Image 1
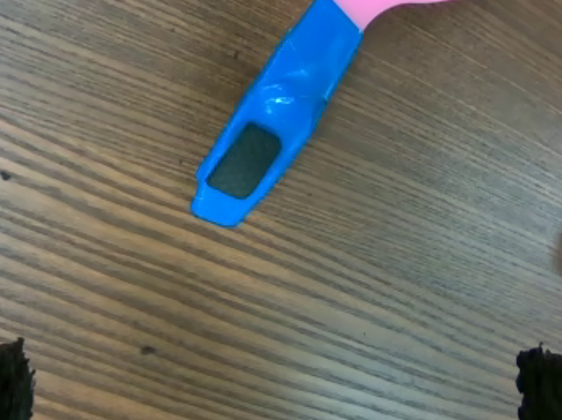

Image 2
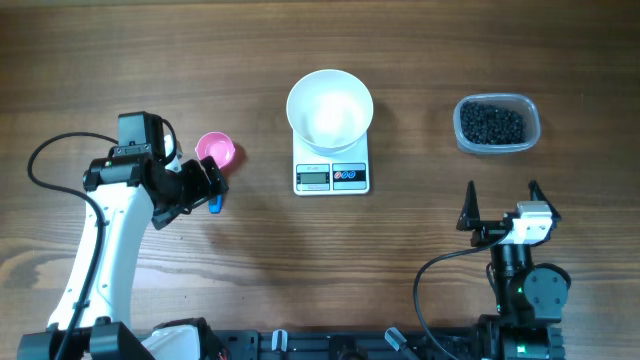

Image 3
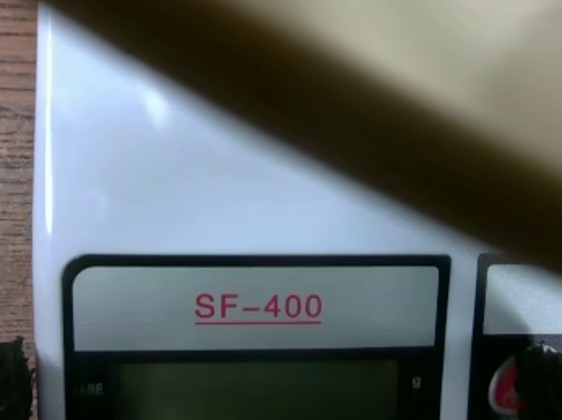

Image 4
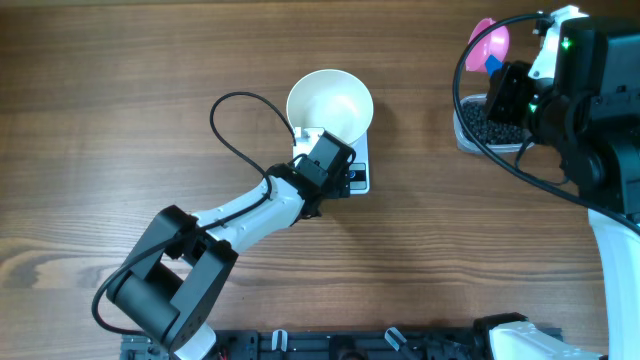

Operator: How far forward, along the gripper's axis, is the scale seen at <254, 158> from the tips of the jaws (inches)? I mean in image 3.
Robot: Roughly 0.6 inches ahead of the tips.
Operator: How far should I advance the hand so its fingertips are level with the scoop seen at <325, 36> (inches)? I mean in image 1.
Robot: 3.2 inches more.
